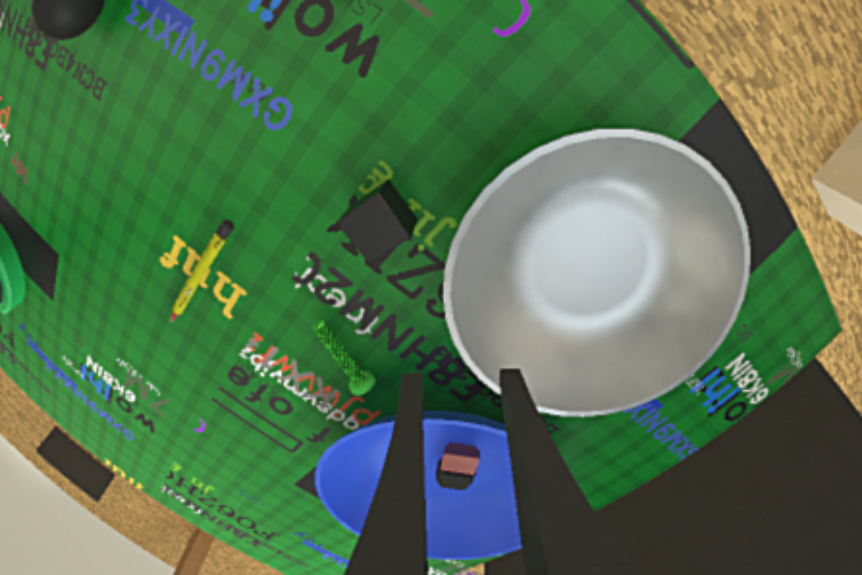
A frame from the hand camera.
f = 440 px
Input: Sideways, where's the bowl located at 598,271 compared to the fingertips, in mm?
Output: 74 mm right
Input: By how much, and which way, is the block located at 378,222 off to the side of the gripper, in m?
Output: 0.029 m left
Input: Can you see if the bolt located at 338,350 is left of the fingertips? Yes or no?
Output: yes
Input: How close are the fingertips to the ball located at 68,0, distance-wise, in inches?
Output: 9.6 in
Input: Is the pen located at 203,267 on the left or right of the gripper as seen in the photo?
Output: left
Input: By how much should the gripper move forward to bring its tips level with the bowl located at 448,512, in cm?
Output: 5.0 cm
